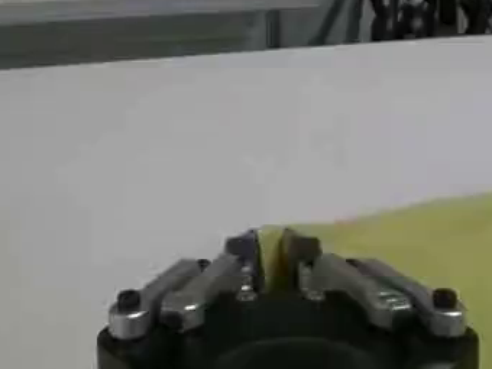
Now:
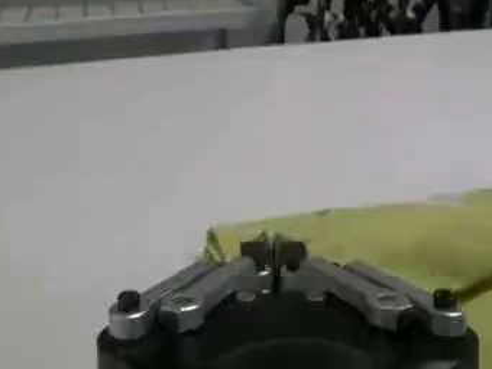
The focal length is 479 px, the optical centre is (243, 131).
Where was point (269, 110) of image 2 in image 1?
[401, 150]
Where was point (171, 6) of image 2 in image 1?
out of view
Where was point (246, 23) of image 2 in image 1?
[305, 4]
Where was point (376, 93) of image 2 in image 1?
out of view
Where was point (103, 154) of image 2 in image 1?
[170, 226]
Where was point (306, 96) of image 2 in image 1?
[444, 125]
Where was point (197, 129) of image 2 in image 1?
[304, 181]
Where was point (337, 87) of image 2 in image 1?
[483, 112]
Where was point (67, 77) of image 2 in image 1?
[111, 84]
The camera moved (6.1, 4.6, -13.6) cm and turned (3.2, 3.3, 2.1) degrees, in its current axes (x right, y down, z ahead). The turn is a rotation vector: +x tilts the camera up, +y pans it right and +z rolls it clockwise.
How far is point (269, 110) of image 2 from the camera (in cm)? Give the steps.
In image 1: (401, 150)
Lens distortion: small
Corrected for the turn = (401, 150) rotated by (-3.2, -3.3, -2.1) degrees = (372, 171)
Shift in x = 372 - 269 = 103 px
Pixels from centre = 372 - 243 = 129 px
Depth = (focal length * move right - pixels from centre * move ahead) / shift = (479 * 6.1 - 129 * (-13.6)) / 103 = (2921.9 - (-1754.4)) / 103 = 4676.3 / 103 = 45.4 cm
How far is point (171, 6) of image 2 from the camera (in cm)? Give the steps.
In image 1: out of view, so can't triangulate
Depth ≈ 107.0 cm
